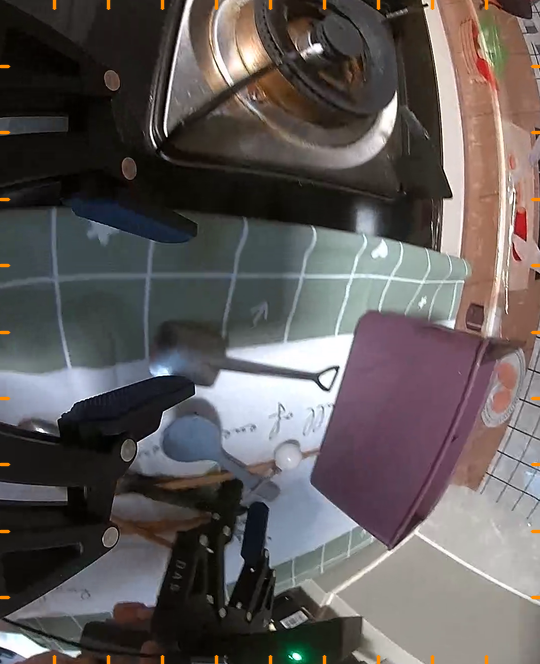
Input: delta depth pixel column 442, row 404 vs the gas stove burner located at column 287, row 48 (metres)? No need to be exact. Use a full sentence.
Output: The extra depth of pixel column 442, row 404 over the gas stove burner located at column 287, row 48 is 0.07 meters.
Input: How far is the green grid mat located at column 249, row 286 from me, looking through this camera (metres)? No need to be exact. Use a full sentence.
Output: The image puts the green grid mat located at column 249, row 286 at a depth of 0.18 meters.
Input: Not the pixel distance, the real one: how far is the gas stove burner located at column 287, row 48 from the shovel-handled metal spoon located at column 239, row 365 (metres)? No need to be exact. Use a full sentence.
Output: The real-world distance between the gas stove burner located at column 287, row 48 and the shovel-handled metal spoon located at column 239, row 365 is approximately 0.19 meters.
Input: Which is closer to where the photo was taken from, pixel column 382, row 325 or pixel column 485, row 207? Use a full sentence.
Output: Depth-wise, of pixel column 382, row 325 and pixel column 485, row 207, the nearer is pixel column 382, row 325.
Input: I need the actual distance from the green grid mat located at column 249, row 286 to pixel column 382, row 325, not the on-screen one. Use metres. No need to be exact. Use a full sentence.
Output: Between the green grid mat located at column 249, row 286 and pixel column 382, row 325, the distance is 0.11 meters.
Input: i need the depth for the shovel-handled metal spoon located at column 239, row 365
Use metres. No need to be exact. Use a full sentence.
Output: In this image, the depth of the shovel-handled metal spoon located at column 239, row 365 is roughly 0.20 meters.
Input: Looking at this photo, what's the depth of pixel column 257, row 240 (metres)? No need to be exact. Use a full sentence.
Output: The z-distance from the camera to pixel column 257, row 240 is 0.16 meters.
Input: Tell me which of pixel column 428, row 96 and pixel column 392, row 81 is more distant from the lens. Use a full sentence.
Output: Measured from the camera, the farther of pixel column 428, row 96 and pixel column 392, row 81 is pixel column 428, row 96.
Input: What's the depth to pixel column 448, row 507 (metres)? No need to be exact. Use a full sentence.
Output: Seen from the camera, pixel column 448, row 507 lies at a depth of 0.38 meters.
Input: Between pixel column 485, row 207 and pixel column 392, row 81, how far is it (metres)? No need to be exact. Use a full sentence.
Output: The distance of pixel column 392, row 81 from pixel column 485, row 207 is about 0.22 meters.
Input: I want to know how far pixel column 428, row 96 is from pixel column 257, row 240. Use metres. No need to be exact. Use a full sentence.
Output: From pixel column 428, row 96 to pixel column 257, row 240 it is 0.27 meters.
